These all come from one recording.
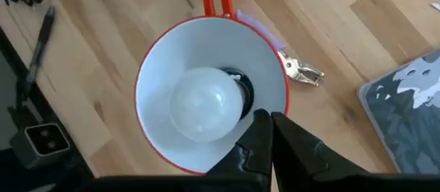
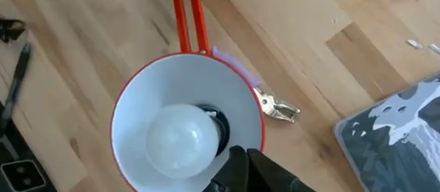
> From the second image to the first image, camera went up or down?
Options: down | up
down
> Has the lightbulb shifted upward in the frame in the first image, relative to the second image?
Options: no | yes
yes
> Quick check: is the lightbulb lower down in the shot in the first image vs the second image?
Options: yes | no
no
